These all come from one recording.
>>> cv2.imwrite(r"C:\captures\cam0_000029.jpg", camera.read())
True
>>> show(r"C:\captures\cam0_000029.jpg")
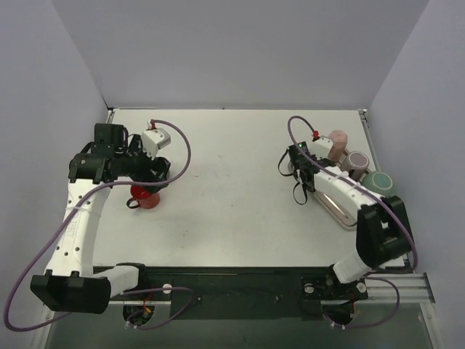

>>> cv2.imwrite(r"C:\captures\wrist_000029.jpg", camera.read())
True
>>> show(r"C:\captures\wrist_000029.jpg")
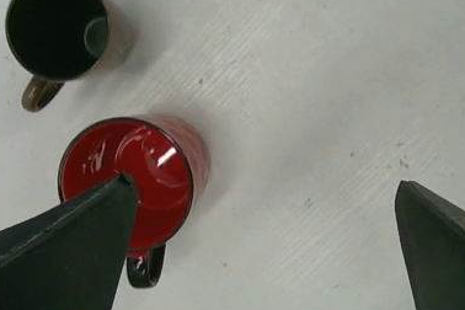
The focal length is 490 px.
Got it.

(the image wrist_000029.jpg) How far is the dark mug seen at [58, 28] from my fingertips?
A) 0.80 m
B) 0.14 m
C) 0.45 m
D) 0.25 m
D) 0.25 m
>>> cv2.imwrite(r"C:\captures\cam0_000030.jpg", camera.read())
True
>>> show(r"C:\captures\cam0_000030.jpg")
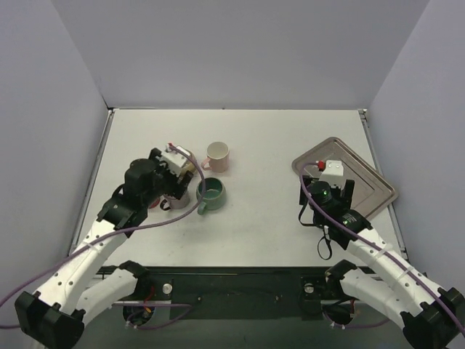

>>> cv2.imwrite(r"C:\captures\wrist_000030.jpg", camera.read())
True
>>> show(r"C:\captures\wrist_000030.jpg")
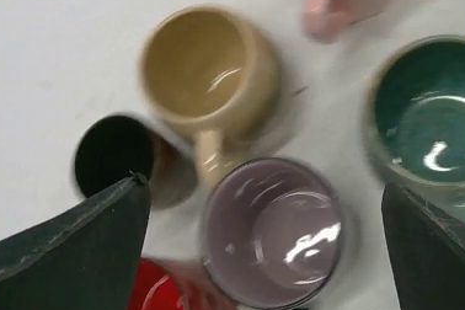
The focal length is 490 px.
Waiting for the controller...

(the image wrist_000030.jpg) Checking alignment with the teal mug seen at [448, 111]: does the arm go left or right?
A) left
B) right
B) right
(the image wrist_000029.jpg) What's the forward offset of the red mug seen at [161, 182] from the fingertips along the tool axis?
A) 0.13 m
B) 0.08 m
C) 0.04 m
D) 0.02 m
A) 0.13 m
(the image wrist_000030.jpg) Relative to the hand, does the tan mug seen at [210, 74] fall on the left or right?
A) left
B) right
A) left
